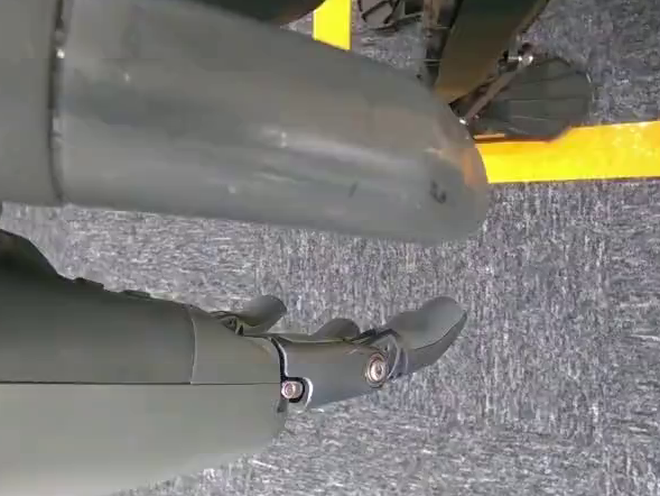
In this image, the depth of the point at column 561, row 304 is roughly 58.3 cm.
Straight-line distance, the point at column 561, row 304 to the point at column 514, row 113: 23.9 cm.
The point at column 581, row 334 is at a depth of 57.4 cm.
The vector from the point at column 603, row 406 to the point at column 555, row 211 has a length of 23.9 cm.
